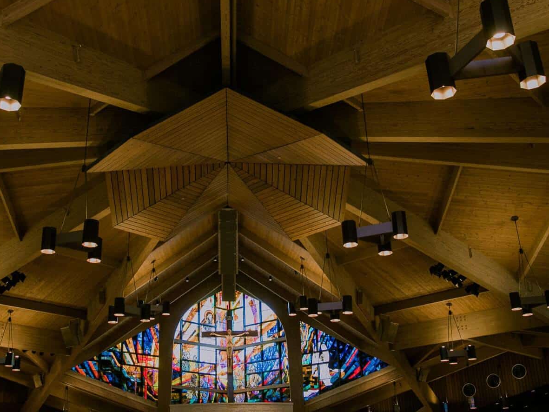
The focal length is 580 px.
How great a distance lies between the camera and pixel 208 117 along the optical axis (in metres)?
7.91

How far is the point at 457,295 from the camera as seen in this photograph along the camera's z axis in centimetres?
1378

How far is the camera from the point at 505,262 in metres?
12.0

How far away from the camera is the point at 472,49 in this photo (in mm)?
4011

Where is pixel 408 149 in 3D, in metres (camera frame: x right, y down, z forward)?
(1.98, -0.83, 8.82)

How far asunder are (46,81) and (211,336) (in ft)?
49.8

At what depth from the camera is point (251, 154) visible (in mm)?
8920

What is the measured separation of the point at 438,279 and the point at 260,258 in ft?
23.5

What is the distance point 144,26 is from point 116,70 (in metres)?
0.64

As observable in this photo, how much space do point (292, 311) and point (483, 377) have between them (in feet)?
25.7

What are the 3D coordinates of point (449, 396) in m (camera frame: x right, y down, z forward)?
(5.79, 6.35, 19.65)

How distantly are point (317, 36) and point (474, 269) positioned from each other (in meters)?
6.23

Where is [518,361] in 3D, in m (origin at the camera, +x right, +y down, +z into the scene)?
(7.46, 4.78, 18.35)

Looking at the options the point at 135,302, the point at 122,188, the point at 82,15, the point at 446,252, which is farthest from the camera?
the point at 135,302

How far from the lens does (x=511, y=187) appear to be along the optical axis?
10.2 metres

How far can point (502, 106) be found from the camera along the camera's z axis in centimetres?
766

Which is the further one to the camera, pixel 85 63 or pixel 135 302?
pixel 135 302

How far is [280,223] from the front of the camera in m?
10.7

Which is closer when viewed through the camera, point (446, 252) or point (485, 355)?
point (446, 252)

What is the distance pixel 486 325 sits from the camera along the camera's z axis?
1430 centimetres

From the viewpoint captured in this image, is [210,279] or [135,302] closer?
[135,302]

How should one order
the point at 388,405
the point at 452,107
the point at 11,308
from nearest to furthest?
the point at 452,107 < the point at 11,308 < the point at 388,405

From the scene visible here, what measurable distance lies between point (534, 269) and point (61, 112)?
9.28 meters
